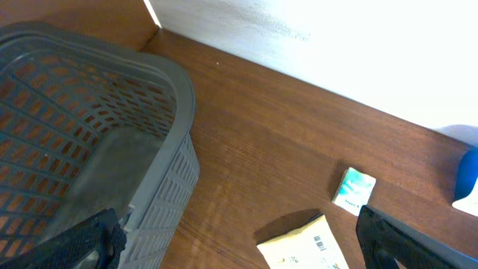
I want to point straight at the pale yellow pouch. In my camera view, up or down? down
If the gripper moves 50 cm in the direction it points, is it still short of the grey basket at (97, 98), or not? True or false? False.
Could you work out how far sideways the hand needs to shift to line up with the pale yellow pouch (cm)? Count right as positive. 12
What left-right shift would put the TCP in line with the grey basket (cm)? Count right as positive. -26
Looking at this photo, what's the depth of the pale yellow pouch (cm)? 42
